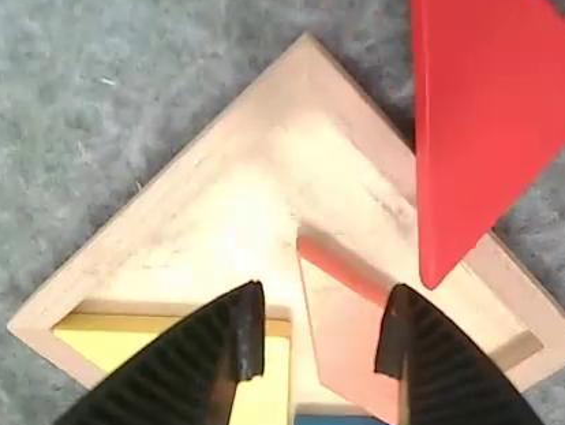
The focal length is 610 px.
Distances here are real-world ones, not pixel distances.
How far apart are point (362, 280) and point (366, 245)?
11 mm

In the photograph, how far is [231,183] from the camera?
0.166 metres

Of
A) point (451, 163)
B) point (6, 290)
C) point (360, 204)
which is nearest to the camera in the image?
point (451, 163)

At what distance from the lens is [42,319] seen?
183 millimetres

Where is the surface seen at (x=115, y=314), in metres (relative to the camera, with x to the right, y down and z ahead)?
(-0.049, 0.030, 0.186)

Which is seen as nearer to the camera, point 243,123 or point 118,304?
point 243,123

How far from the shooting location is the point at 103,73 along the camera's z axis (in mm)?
156

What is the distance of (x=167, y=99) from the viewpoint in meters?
0.158

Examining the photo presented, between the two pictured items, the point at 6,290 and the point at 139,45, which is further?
the point at 6,290

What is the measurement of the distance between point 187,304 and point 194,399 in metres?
0.090

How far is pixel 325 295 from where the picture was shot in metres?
0.176

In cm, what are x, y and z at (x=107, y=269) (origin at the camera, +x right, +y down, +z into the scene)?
(-4.9, 1.6, 17.6)

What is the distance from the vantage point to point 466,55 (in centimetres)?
13.7

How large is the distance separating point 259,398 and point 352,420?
0.108 ft

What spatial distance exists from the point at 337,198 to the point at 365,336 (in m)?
0.045

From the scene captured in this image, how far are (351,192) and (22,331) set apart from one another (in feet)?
0.342

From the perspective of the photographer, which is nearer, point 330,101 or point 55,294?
point 330,101

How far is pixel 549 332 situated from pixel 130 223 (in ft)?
0.396

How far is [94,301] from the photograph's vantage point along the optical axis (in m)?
0.185

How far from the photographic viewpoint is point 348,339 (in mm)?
183

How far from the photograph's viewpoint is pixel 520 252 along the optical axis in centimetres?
17.1

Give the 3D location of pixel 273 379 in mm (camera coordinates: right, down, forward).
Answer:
(-3, 50, 187)

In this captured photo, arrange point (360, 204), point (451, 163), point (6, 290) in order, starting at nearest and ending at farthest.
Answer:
point (451, 163) → point (360, 204) → point (6, 290)
